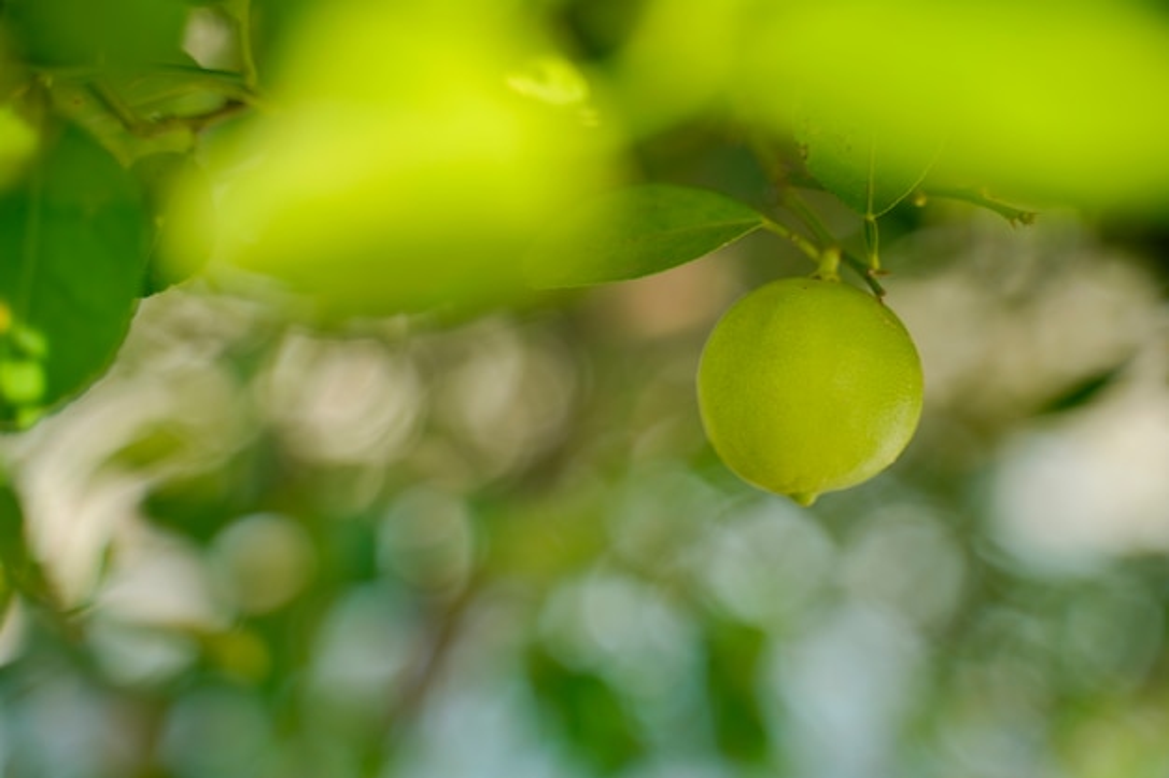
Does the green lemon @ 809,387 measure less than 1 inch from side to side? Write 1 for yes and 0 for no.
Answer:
0
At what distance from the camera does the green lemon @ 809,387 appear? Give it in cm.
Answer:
roughly 46.3 centimetres
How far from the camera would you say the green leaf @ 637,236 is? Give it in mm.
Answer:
roughly 465 millimetres
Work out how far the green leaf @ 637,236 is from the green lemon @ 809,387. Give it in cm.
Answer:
roughly 5.1 centimetres
